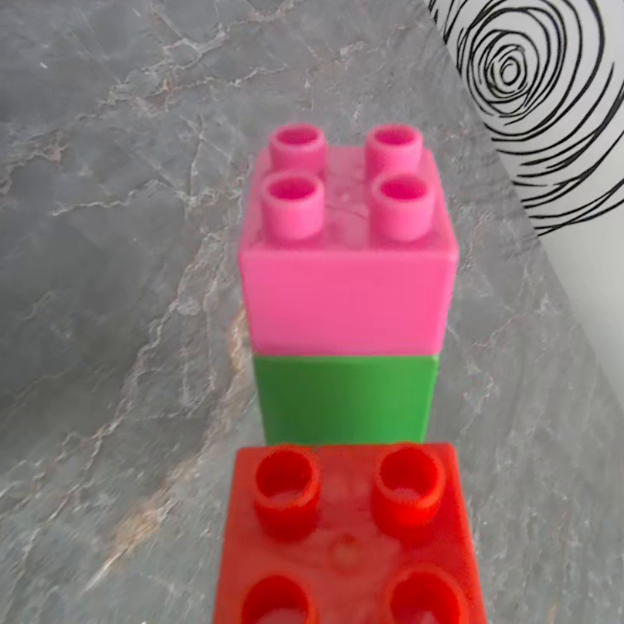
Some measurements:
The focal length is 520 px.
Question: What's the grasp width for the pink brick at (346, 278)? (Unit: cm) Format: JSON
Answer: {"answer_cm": 3.0}

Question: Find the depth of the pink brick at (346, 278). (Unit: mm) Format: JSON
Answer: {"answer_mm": 74}

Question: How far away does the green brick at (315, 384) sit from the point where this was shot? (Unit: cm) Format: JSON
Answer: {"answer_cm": 8.8}

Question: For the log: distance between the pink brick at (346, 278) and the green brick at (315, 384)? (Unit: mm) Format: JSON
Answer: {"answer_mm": 21}

